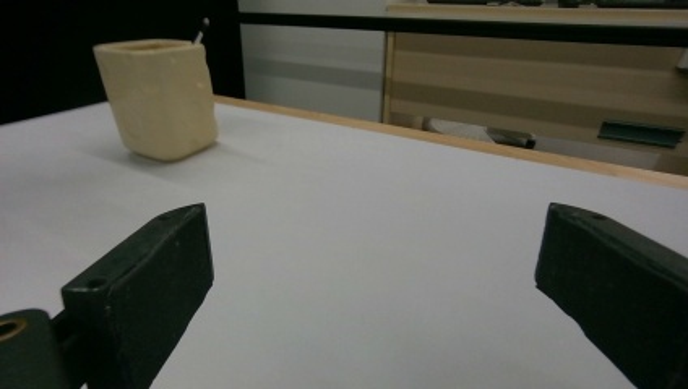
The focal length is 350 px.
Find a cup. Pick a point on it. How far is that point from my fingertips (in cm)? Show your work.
Where the fingertips would meet: pixel (371, 214), depth ~ 11.2 cm
Cup: pixel (153, 68), depth ~ 31.9 cm
Ahead = object depth - fingertip depth = 31.9 - 11.2 = 20.7 cm
Right of the fingertips ~ -18.2 cm
Down from the fingertips ~ -12.1 cm
Total distance = sqrt(ahead**2 + right**2 + down**2) = sqrt(20.7**2 + (-18.2)**2 + (-12.1)**2) = 30.1 cm
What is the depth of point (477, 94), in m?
1.372
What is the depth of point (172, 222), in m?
0.081
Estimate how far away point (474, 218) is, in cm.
28.1
